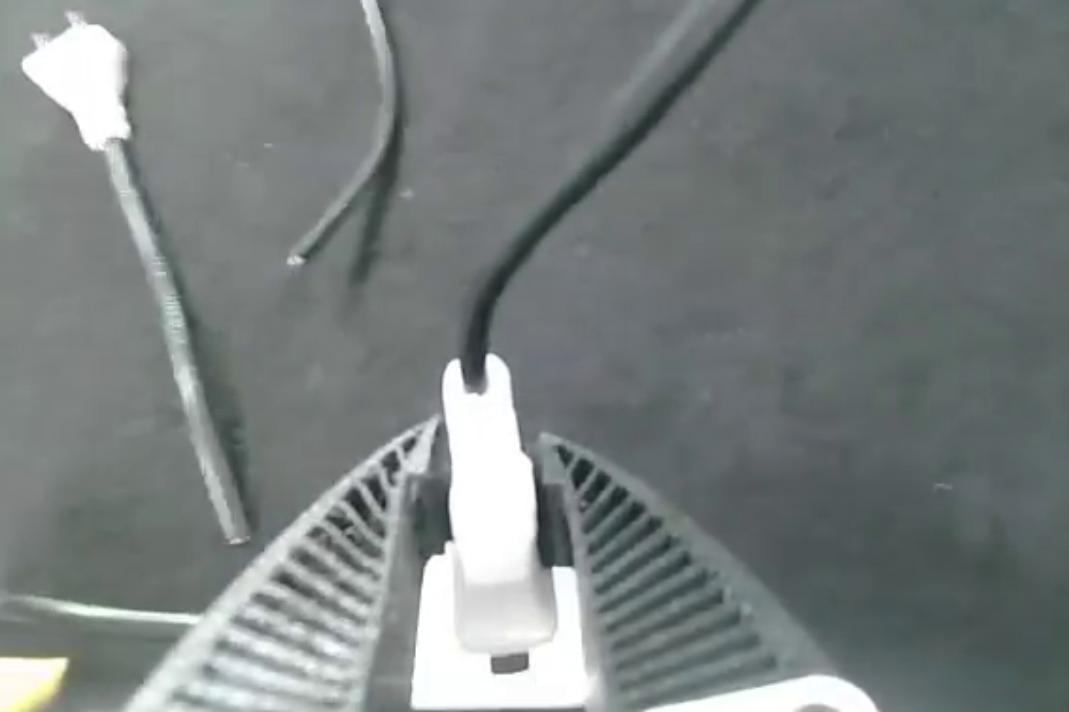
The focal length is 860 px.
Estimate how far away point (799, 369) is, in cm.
16.6
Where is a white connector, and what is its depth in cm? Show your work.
Position in the image: (78, 67)
Edge pixels: (62, 104), (125, 48)
Span in pixels = sqrt((125 - 62)^2 + (104 - 48)^2) = 84 px
Real span: about 2.5 cm
Distance = focal length * real span / span in pixels = 860 * 2.5 / 84 = 25.6 cm
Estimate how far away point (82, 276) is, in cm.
22.7
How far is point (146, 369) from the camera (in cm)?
20.9
